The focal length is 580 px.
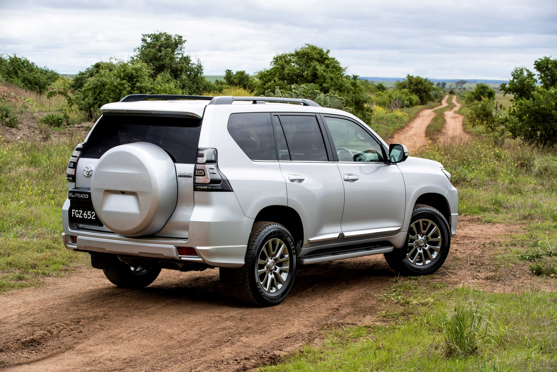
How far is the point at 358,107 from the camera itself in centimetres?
2978

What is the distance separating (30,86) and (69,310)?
24.8m

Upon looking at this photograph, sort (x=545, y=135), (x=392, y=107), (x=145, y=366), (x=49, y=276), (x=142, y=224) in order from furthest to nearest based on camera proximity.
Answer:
(x=392, y=107) > (x=545, y=135) > (x=49, y=276) > (x=142, y=224) > (x=145, y=366)

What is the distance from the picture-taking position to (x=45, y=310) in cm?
588

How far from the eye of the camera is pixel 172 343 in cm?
489

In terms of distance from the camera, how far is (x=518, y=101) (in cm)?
2088

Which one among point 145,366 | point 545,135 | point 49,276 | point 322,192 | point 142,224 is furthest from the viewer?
point 545,135

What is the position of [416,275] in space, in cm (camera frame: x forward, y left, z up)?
(750, -179, -117)

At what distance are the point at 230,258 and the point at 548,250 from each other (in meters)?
5.25

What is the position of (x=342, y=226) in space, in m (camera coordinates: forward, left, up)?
(6.57, -0.73, -0.46)

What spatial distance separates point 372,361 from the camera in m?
4.27

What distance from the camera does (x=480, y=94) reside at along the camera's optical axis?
63.5m

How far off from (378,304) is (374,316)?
1.43 feet

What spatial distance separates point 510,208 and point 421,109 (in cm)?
4997

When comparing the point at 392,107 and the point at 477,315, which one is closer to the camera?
the point at 477,315

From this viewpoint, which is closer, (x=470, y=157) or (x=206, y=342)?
(x=206, y=342)

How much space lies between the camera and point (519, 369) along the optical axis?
392 centimetres

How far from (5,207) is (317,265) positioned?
5598mm

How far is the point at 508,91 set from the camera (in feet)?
73.6

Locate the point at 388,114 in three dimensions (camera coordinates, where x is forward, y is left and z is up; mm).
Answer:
(43125, -8266, 5332)

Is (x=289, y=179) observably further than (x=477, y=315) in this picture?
Yes

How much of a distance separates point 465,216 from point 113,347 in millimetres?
9079

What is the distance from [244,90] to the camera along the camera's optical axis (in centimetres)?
3384
